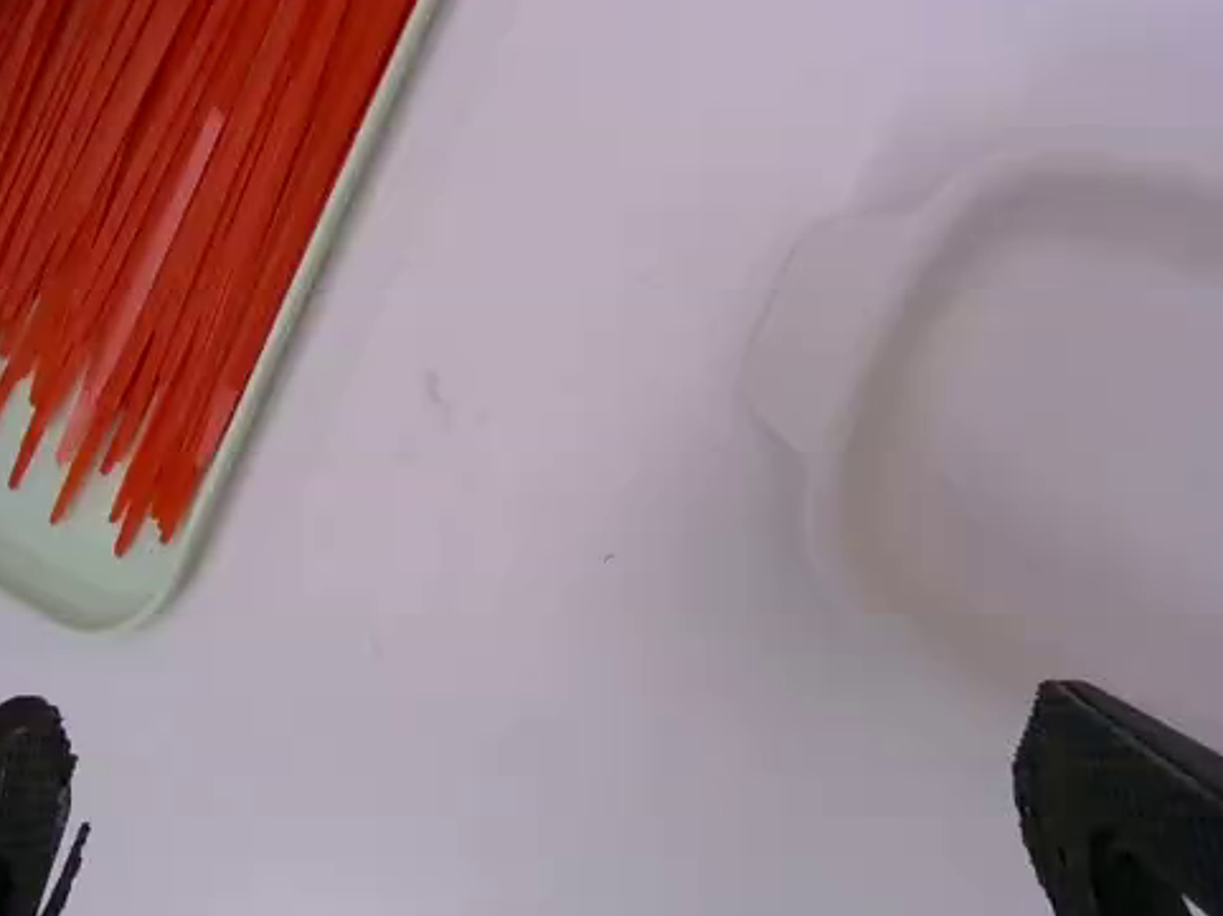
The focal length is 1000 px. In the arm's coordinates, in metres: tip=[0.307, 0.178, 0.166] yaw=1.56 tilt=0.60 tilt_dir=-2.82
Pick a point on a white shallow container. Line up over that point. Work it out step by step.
White shallow container: at (1110, 419)
Where the gripper would land: (701, 571)
Offset right in the image ~ 0.112 m
Offset up in the image ~ 0.041 m
Image right, in the arm's axes = (cos(yaw), sin(yaw)) = (cos(1.56), sin(1.56)) = (0.011, 1.000)
Image up, in the arm's axes = (-sin(yaw), cos(yaw)) = (-1.000, 0.011)
Move = offset right * image right + offset up * image up = 0.112 * (0.011, 1.000) + 0.041 * (-1.000, 0.011) = (-0.040, 0.112) m
New position = tip + move = (0.307, 0.178) + (-0.040, 0.112) = (0.267, 0.290) m
Distance to move = sqrt((-0.040)**2 + 0.112**2) = 0.119 m
Lined up to begin with (within 0.02 m)? 0.119 >= 0.02, so no
